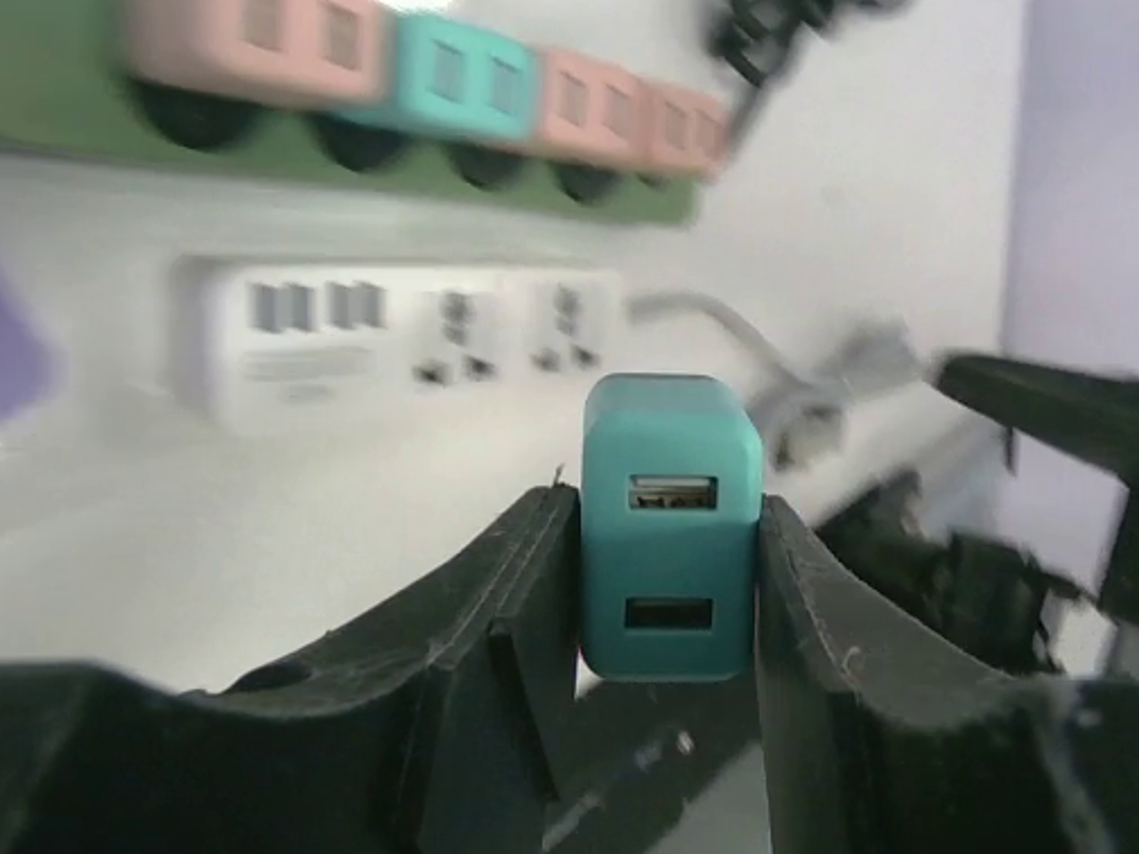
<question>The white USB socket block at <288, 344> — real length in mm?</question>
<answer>150 millimeters</answer>
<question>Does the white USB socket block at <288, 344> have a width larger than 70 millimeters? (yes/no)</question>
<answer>No</answer>
